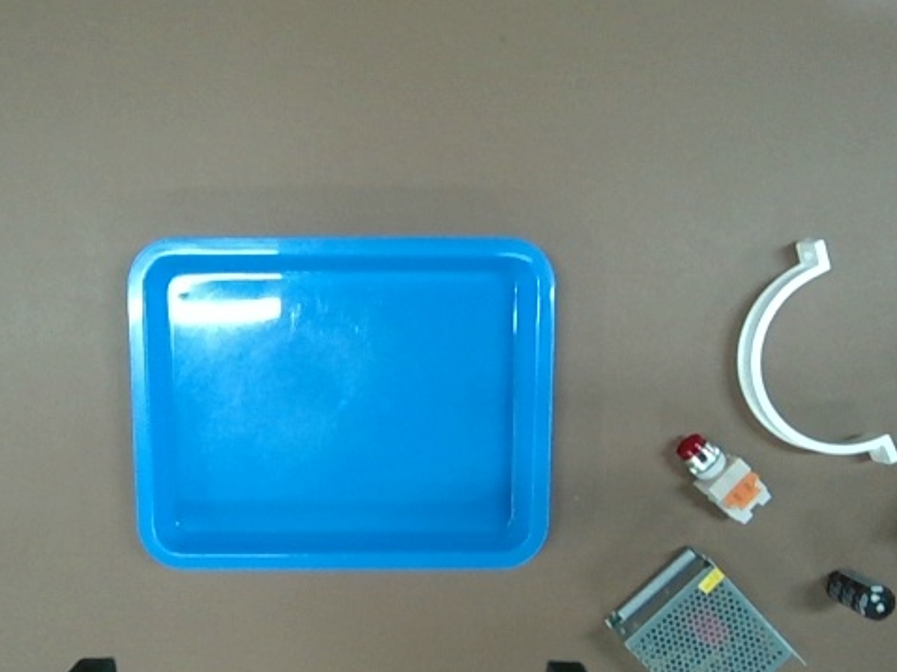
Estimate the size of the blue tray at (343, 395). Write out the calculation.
True span ~ 33.3 cm
Opposite edges: (133, 403), (551, 403)
Span in pixels = 551 - 133 = 418 px
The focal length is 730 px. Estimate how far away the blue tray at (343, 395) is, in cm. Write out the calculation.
Depth = focal length * true span / span in pixels = 730 * 33.3 / 418 = 58.2 cm
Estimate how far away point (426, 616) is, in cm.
63.1
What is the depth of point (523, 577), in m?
0.628
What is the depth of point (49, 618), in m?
0.625
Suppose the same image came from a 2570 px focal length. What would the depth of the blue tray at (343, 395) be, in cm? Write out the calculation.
Depth = focal length * true span / span in pixels = 2570 * 33.3 / 418 = 204.7 cm
